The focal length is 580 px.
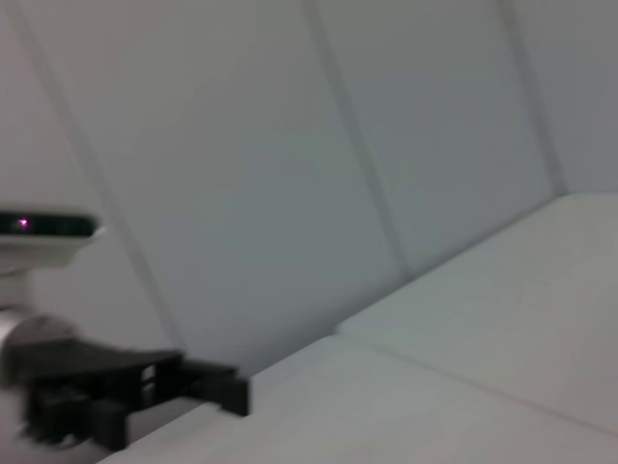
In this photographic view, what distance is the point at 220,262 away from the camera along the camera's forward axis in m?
0.86

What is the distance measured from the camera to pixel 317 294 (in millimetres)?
930

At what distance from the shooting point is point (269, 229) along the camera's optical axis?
888 millimetres

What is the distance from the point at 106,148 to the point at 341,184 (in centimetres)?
35.4

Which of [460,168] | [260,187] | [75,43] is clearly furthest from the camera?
[460,168]

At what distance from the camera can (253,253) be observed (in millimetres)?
881

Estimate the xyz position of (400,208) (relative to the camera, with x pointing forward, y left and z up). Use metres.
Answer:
(0.985, -0.145, 0.044)

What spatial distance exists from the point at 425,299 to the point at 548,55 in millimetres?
510

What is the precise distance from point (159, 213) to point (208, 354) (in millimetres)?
221

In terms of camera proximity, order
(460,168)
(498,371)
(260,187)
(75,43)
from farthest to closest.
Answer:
(460,168), (260,187), (75,43), (498,371)

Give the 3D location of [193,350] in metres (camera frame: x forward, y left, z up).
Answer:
(0.861, 0.177, -0.170)

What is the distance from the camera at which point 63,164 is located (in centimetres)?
76.0

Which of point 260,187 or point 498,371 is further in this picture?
point 260,187

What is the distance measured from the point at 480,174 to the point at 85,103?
2.180 feet

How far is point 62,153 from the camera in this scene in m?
0.76

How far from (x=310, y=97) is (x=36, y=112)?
38.0cm

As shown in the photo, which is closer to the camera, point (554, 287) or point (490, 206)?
point (554, 287)

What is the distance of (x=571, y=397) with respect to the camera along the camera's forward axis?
56.3 cm

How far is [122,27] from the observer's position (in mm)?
772

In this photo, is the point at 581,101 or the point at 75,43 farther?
the point at 581,101

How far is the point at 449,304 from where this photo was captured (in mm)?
850

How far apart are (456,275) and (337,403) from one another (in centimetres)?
35.0

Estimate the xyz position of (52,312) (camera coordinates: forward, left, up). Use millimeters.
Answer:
(776, 344, -103)
